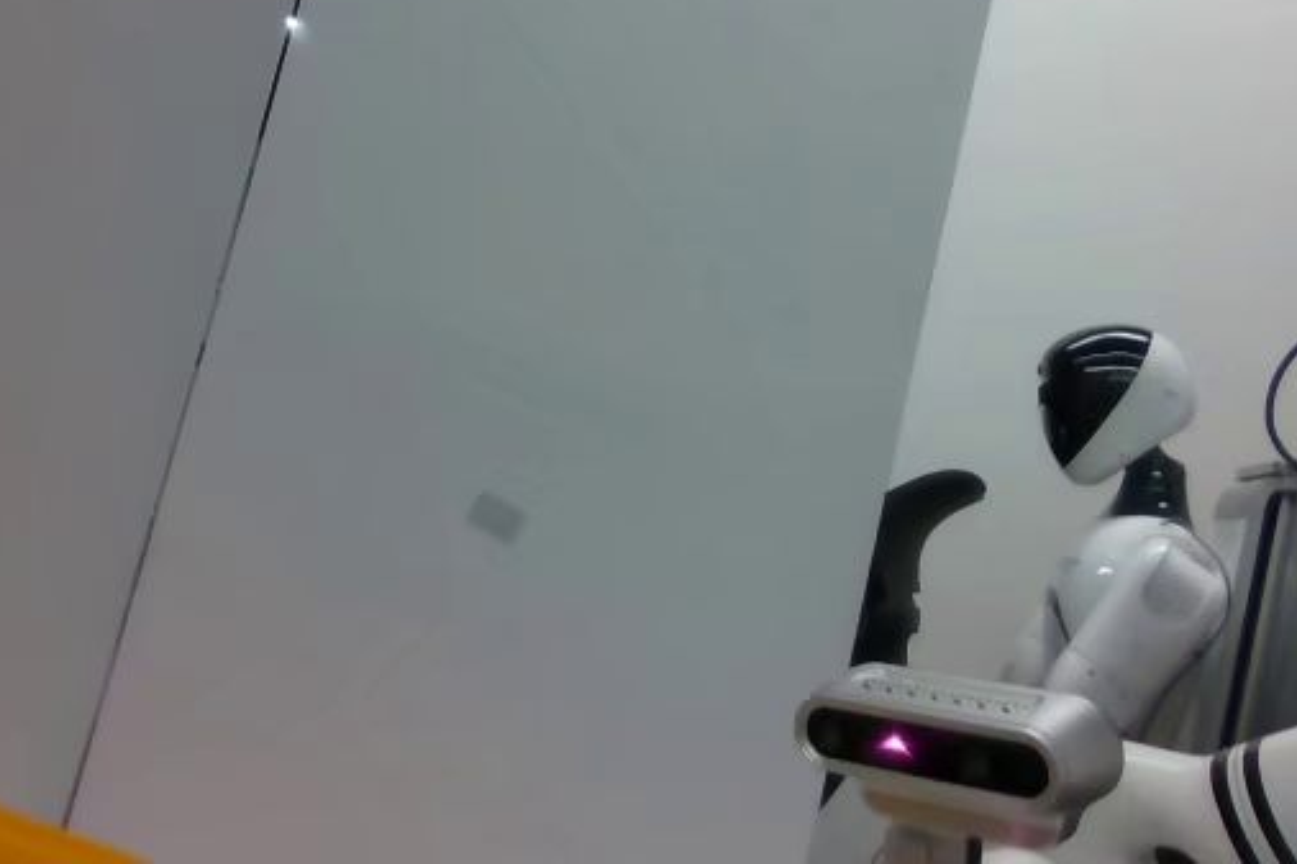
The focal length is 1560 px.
**Is the glossy black visor more than 30cm in width?
[A] Yes [B] No**
[B]

**what is distance of the glossy black visor to the camera
[A] 206cm [B] 389cm**
[A]

**Tell me the actual length of the glossy black visor.
[A] 25cm [B] 17cm [C] 11cm**
[B]

